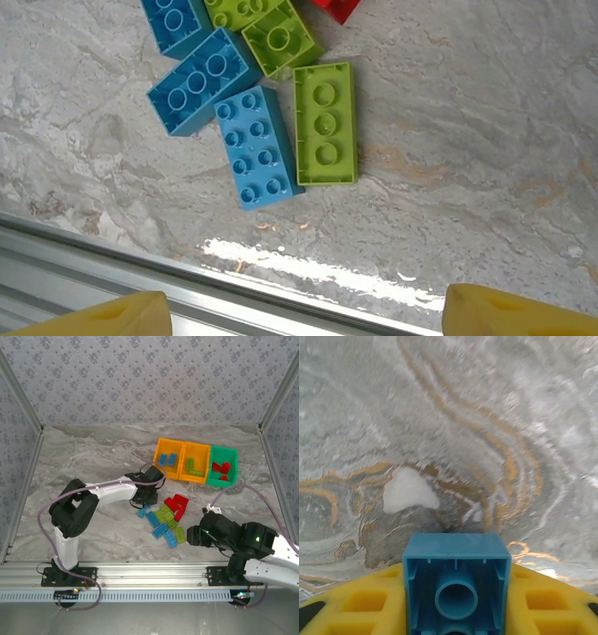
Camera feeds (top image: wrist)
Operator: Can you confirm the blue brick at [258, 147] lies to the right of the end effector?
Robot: No.
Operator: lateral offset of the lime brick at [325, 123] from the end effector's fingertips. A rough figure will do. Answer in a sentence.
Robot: Taken left-right from the claw, the lime brick at [325, 123] is located 13 millimetres to the right.
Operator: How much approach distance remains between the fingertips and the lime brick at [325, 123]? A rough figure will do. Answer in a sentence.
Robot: The approach-axis offset between the TCP and the lime brick at [325, 123] is 148 millimetres.
